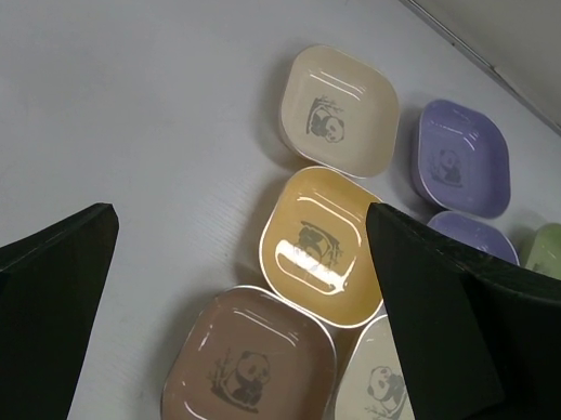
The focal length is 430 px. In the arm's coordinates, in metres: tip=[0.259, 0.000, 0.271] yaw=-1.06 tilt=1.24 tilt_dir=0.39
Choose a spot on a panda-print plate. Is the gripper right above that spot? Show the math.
Panda-print plate: at (257, 359)
Going straight down, the gripper lands at: (149, 271)
Offset right in the picture ≈ 0.103 m
Offset up in the picture ≈ -0.077 m
Picture right, in the arm's axes = (cos(yaw), sin(yaw)) = (cos(-1.06), sin(-1.06)) = (0.489, -0.872)
Picture up, in the arm's axes = (-sin(yaw), cos(yaw)) = (0.872, 0.489)
Move = offset right × picture right + offset up × picture up = 0.103 × (0.489, -0.872) + (-0.077) × (0.872, 0.489) = (-0.017, -0.127) m
Goal = tip + move = (0.259, 0.000) + (-0.017, -0.127) = (0.242, -0.127) m
Distance to move = √((-0.017)² + (-0.127)²) = 0.128 m
Lined up (within 0.02 m)? 0.128 ≥ 0.02, so no
